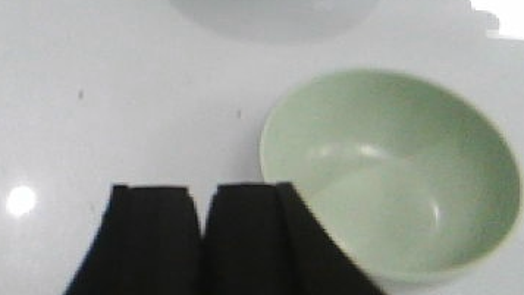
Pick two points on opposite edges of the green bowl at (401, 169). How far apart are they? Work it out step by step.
Real span: about 13.0 cm
Edge pixels: (305, 85), (488, 253)
Span in the image = sqrt((488 - 305)^2 + (253 - 85)^2) = 248 px
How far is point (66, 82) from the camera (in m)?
0.494
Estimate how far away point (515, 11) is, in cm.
54.9
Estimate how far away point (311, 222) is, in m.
0.097
